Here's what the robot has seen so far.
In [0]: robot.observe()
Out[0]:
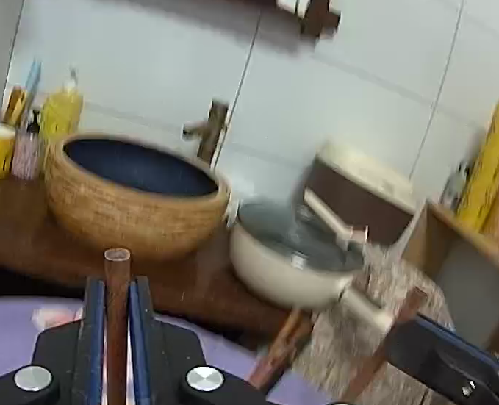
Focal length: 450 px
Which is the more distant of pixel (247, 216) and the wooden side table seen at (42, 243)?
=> My answer is pixel (247, 216).
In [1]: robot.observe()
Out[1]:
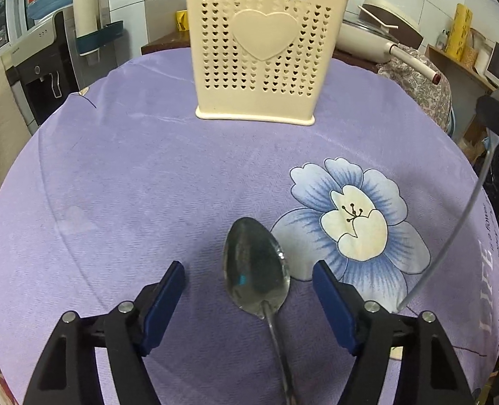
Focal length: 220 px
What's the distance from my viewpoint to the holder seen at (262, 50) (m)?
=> 0.156 meters or so.
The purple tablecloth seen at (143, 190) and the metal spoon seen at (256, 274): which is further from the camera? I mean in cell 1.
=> The purple tablecloth is further.
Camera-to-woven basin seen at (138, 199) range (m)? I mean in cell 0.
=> Close to 0.744 meters.
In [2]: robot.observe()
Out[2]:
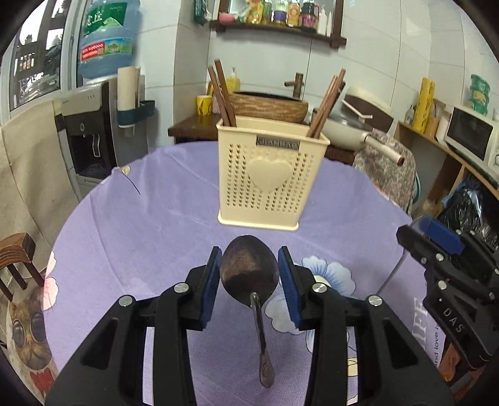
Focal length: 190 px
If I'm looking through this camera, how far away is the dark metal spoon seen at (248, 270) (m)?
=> Somewhere near 0.101 meters.
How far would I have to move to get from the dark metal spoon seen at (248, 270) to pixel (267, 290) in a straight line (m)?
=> The distance is about 0.018 meters.
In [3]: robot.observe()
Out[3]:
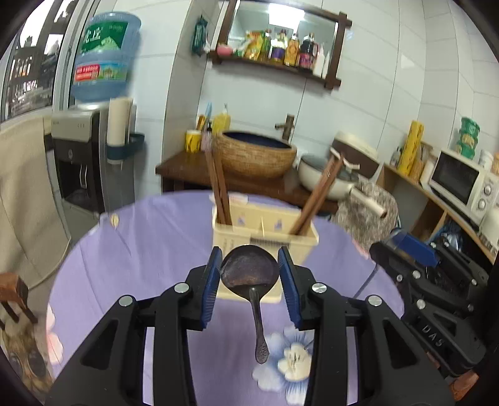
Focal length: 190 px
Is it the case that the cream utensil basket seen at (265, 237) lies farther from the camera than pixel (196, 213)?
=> no
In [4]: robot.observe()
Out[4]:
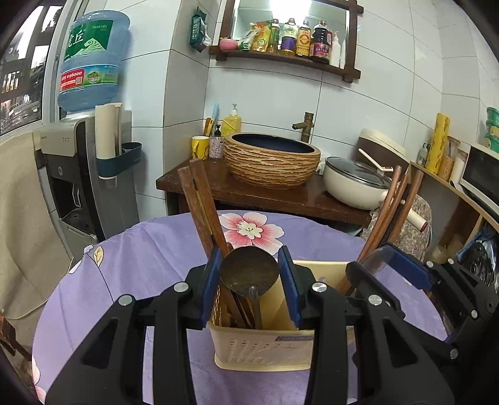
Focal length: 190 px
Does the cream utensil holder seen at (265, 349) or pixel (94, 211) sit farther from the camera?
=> The more distant is pixel (94, 211).
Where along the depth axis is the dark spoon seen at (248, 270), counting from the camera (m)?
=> It's about 0.104 meters away.
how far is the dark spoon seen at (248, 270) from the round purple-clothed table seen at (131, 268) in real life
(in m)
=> I'd say 0.286 meters.
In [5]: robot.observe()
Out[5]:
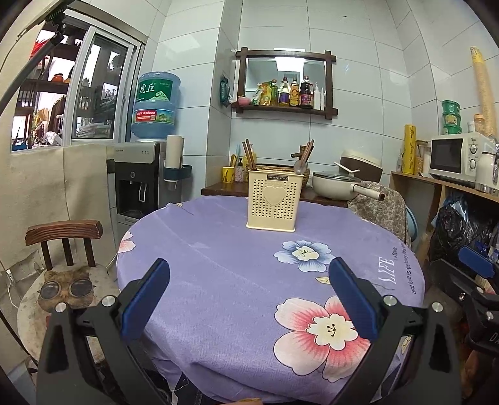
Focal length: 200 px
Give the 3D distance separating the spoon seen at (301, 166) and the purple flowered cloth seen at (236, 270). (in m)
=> ~0.342 meters
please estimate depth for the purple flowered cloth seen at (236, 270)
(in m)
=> It's roughly 0.324 meters from the lens.
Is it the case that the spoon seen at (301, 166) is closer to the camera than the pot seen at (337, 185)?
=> yes
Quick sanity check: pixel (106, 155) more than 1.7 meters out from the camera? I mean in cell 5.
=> no
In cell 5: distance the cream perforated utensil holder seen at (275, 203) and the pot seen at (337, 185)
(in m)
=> I'd say 0.564 meters.
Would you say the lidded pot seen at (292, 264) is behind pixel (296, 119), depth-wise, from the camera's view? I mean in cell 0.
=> no
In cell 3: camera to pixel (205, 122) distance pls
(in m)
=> 1.012 meters from the camera.
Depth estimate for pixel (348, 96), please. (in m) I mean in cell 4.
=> Roughly 0.799 meters from the viewpoint.
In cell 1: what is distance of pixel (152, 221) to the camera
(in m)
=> 0.140 meters from the camera.
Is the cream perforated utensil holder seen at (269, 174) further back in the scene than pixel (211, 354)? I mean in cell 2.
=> yes
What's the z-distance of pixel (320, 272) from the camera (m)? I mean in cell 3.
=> Around 0.393 meters.
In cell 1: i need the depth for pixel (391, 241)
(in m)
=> About 0.139 meters.
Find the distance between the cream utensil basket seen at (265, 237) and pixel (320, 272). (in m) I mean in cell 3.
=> Just about 0.244 meters.
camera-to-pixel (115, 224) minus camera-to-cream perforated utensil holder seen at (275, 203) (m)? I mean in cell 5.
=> Pixel (115, 224) is 0.482 meters farther back.
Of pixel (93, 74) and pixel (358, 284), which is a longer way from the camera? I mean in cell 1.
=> My answer is pixel (93, 74).
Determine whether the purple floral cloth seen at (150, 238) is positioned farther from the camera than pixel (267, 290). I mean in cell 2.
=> yes
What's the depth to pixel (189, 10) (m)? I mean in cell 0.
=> That's 1.047 meters.
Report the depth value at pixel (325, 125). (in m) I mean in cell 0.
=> That's 1.228 meters.
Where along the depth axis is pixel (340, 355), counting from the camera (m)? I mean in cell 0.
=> It's roughly 0.896 meters from the lens.
